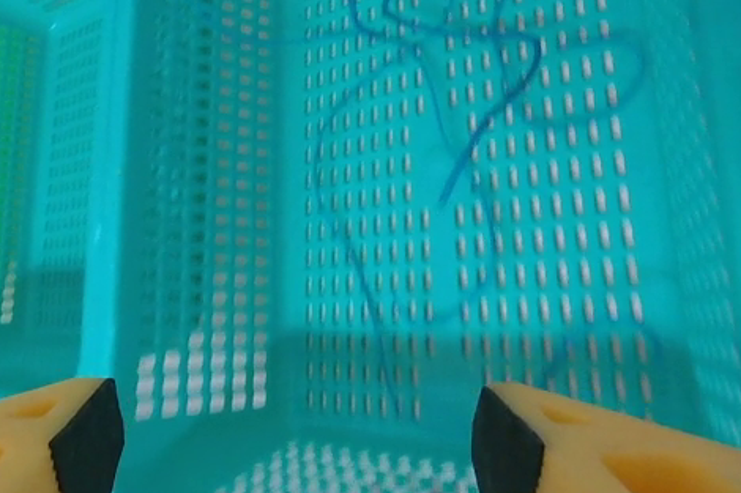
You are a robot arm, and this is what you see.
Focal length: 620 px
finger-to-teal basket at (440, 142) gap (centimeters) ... 24
